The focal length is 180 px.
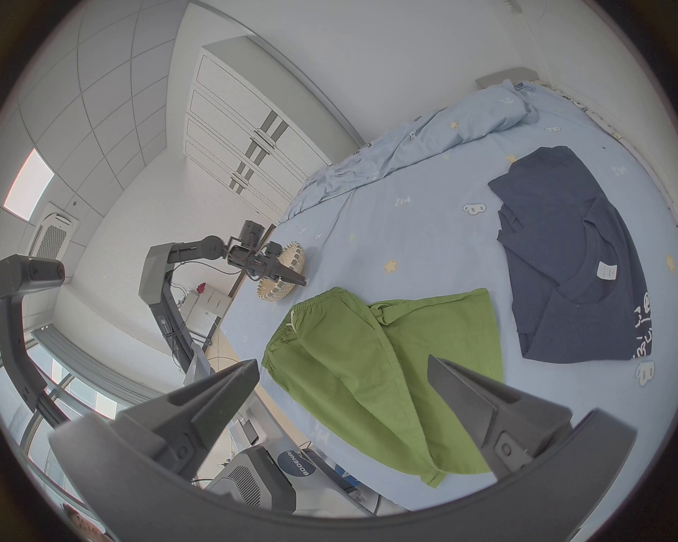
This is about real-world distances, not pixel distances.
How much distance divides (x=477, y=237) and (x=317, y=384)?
1.416ft

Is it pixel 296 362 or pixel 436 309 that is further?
pixel 296 362

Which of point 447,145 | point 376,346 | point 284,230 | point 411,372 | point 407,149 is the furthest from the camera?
point 284,230

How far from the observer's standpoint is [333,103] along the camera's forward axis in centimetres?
129.9

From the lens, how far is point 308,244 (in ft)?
2.697

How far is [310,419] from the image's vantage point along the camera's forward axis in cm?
32.4

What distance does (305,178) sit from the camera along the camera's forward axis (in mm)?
1625

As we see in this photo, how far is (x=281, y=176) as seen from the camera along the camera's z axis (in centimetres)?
168.9

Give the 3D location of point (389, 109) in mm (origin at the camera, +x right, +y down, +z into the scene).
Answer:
(439, -1369, 1202)

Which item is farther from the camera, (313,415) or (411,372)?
(313,415)

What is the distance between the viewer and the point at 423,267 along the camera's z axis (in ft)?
1.183

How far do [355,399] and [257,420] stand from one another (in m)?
0.333

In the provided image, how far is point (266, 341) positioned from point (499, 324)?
26.33 inches

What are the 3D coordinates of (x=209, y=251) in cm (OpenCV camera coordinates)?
(-31.2, -4.9, 39.0)

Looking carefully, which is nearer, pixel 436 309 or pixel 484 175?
pixel 436 309

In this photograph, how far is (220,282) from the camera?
2.999 metres

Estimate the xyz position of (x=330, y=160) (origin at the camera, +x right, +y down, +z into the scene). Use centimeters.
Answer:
(-6.2, -90.7, 135.9)

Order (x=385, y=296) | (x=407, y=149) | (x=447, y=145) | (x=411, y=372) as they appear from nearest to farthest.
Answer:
(x=411, y=372) < (x=385, y=296) < (x=447, y=145) < (x=407, y=149)

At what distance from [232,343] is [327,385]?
0.756m

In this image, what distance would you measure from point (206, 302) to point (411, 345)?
354.5 cm

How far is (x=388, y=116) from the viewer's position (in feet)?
4.124

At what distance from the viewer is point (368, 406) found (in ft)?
0.838

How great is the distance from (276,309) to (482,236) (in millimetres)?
695
